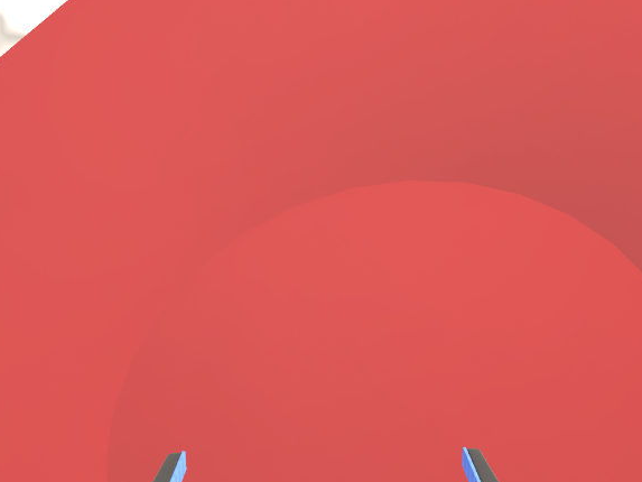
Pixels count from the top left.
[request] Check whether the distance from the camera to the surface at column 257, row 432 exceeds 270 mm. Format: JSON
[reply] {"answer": false}
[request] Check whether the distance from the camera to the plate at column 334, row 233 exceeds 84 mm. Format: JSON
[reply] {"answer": true}
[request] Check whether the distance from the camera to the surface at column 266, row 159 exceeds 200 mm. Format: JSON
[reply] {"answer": false}
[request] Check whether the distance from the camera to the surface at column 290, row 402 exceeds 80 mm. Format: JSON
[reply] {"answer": true}
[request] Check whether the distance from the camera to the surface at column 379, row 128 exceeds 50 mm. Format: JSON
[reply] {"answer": true}
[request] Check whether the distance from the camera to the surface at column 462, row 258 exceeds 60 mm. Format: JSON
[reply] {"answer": true}
